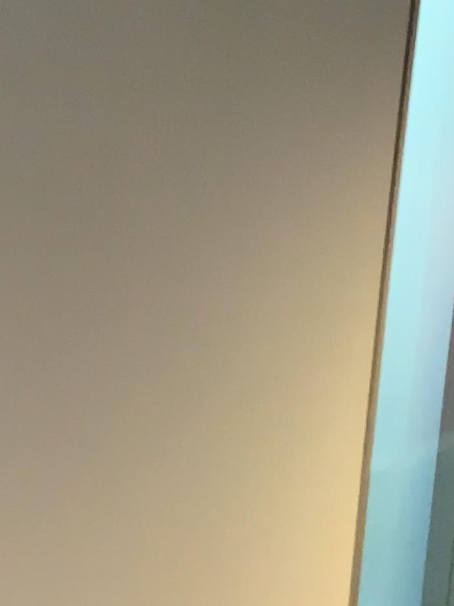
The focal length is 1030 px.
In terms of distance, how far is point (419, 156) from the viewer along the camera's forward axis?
1.51 m

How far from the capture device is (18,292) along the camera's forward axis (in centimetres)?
66

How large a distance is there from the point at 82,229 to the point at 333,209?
369mm

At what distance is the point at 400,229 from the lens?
59.5 inches

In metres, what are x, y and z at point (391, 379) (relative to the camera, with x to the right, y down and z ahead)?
(0.24, 0.11, 1.54)

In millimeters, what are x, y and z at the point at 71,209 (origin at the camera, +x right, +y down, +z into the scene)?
(-104, -62, 688)

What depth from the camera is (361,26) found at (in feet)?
3.25

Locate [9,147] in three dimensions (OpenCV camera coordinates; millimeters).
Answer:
(-134, -96, 631)

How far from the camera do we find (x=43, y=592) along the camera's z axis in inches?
28.6

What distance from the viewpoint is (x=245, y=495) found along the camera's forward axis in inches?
37.3

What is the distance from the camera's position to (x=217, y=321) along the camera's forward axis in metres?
0.86

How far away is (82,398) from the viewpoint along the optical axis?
0.73 meters

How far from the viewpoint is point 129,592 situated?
2.68 feet
